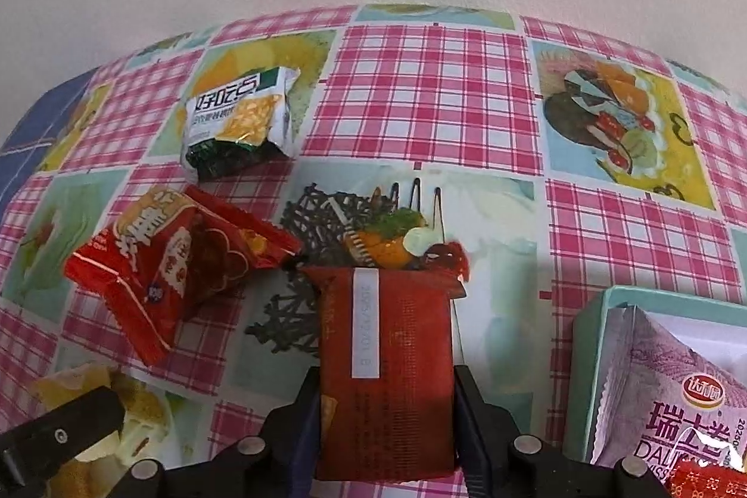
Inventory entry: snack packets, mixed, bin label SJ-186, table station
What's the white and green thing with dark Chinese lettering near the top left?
It's a small wrapped snack packet.
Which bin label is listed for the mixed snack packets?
The bin label is SJ-186.
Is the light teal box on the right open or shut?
Open, with packets inside
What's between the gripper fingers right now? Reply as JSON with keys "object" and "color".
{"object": "packet", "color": "red"}
For my lab report, what is the width of the dark red flat packet at (387, 338)?
around 3.9 cm
